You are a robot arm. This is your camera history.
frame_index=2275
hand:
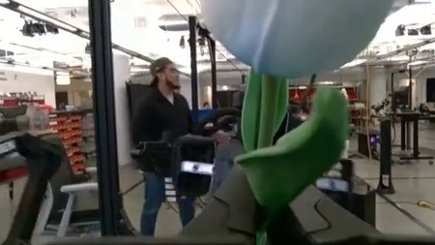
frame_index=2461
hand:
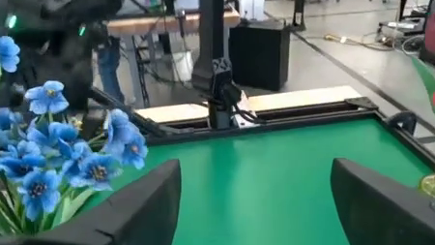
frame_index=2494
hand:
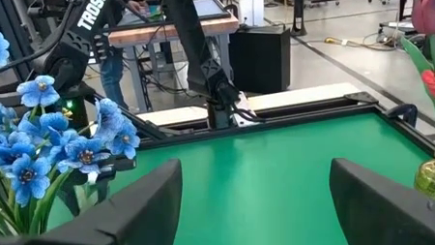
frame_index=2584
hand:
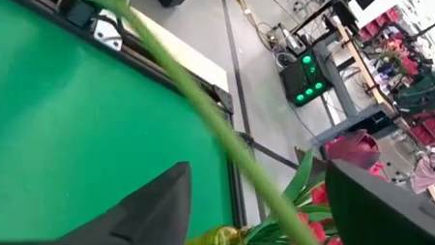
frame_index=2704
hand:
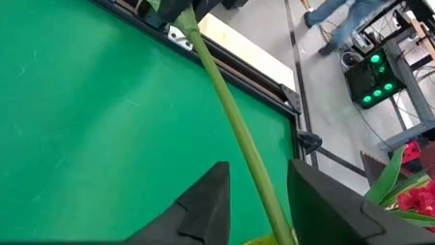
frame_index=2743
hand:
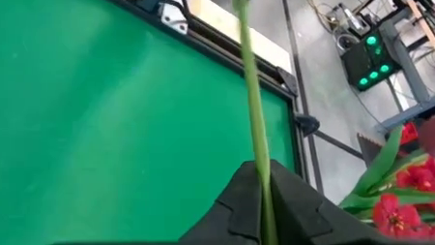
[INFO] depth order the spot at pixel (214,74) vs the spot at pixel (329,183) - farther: spot at pixel (329,183)
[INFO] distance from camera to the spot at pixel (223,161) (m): 0.50
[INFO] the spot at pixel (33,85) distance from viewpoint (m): 0.38
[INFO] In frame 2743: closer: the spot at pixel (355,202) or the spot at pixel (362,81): spot at pixel (355,202)
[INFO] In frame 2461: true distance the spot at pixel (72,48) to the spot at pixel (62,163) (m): 0.24
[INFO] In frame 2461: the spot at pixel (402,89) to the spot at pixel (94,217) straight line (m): 2.98
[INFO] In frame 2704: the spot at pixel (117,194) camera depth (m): 0.38
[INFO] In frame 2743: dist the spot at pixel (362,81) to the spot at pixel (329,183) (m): 1.50
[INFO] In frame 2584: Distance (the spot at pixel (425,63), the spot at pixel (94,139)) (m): 3.59
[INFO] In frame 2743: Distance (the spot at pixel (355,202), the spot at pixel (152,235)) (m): 0.23
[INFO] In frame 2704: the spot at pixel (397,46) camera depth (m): 3.29
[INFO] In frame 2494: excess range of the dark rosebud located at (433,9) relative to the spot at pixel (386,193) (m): 0.21
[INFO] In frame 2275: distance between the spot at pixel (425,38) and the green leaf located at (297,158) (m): 6.13
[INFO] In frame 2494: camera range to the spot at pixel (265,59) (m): 2.64
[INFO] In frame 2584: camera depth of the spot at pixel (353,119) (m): 3.14
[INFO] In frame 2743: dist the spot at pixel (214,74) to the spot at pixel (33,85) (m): 0.31
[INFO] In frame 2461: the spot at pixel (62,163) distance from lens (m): 0.24
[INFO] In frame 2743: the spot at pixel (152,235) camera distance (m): 0.38
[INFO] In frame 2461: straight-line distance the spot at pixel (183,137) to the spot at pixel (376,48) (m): 3.43
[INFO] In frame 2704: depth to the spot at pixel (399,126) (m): 3.38
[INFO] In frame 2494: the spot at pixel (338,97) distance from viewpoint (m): 0.79
